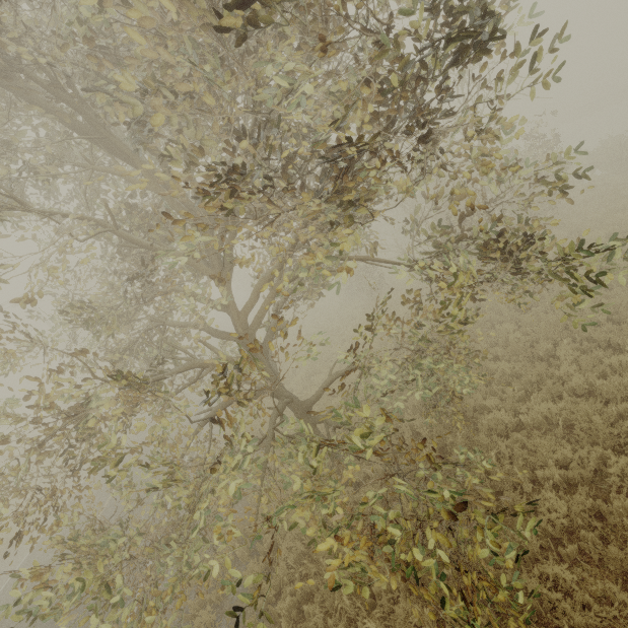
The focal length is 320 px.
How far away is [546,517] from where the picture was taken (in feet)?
17.5

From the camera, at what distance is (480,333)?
24.9ft

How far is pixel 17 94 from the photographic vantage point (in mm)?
5279

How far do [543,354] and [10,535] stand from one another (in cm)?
2309

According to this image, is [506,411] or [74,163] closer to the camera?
[74,163]

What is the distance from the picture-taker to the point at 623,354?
26.7 ft

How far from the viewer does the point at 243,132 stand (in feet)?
12.6

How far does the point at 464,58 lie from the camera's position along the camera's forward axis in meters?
2.64

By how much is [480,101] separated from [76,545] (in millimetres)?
7775

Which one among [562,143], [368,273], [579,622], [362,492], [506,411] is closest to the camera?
[579,622]

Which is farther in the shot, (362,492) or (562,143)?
(562,143)

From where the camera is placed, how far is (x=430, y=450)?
7.76 m

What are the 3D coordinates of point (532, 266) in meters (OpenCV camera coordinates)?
(2.73, -0.60, 4.09)

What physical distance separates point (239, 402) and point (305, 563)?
16.4 ft

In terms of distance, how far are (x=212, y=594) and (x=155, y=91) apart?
375 inches

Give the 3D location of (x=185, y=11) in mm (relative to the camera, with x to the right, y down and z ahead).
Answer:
(-1396, -3270, 3475)

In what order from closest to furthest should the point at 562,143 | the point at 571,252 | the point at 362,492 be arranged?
the point at 571,252
the point at 362,492
the point at 562,143

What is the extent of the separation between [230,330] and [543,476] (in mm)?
29429

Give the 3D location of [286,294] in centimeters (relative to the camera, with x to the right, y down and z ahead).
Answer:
(-28, -19, 323)

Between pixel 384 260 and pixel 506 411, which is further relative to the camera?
pixel 506 411
